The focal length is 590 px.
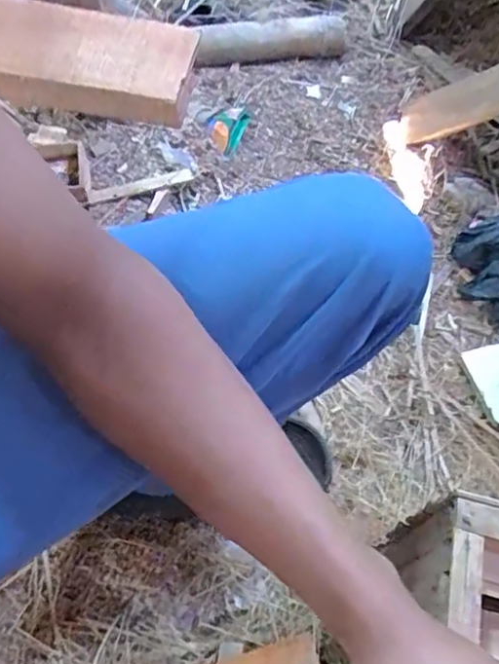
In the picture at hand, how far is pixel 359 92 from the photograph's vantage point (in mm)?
1250

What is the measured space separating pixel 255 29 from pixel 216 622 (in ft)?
3.556

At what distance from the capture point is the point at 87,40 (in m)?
0.533

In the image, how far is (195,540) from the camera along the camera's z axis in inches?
26.89

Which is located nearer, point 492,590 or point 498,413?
point 492,590

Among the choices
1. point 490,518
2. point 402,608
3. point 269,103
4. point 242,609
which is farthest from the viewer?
point 269,103

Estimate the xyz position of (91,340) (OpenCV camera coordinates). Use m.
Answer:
(-0.084, 0.005, 0.316)

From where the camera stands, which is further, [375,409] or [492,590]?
[375,409]

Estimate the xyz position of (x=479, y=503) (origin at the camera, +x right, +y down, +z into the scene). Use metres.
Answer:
(0.177, 0.133, 0.450)

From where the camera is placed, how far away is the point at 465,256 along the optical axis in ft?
3.248

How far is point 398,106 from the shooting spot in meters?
1.189

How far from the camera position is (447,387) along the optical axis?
852 millimetres

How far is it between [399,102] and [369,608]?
1113 millimetres

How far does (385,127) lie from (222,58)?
0.383 meters

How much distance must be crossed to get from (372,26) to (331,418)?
1005mm

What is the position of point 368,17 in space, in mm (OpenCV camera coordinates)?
(271, -714, 1343)

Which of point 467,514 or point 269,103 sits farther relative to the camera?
point 269,103

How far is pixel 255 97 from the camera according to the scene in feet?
3.864

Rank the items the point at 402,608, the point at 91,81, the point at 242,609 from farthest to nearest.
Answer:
the point at 242,609 > the point at 91,81 > the point at 402,608

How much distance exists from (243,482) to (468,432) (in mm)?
588

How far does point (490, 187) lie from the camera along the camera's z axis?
1101mm

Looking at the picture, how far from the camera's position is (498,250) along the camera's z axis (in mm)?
937

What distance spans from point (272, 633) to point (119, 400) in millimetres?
440
